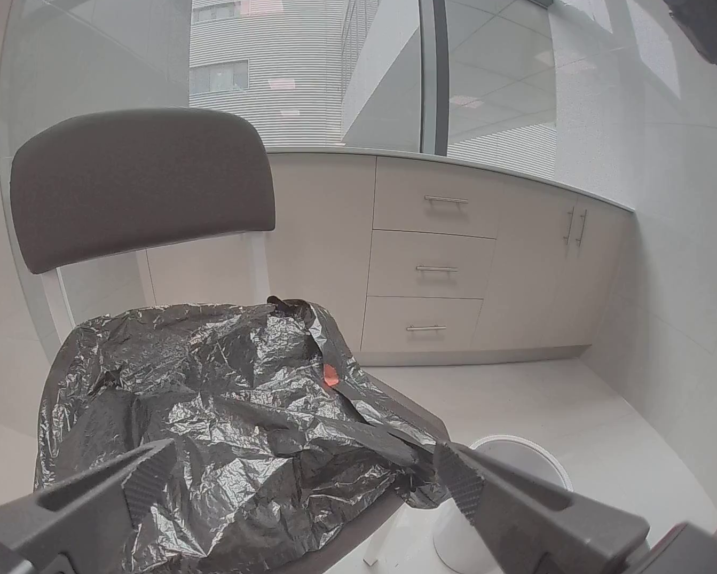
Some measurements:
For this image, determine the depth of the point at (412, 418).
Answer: Estimated at 281 millimeters.
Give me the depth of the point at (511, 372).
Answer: Estimated at 1157 millimeters.
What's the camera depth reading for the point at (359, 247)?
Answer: I'd say 879 millimeters.
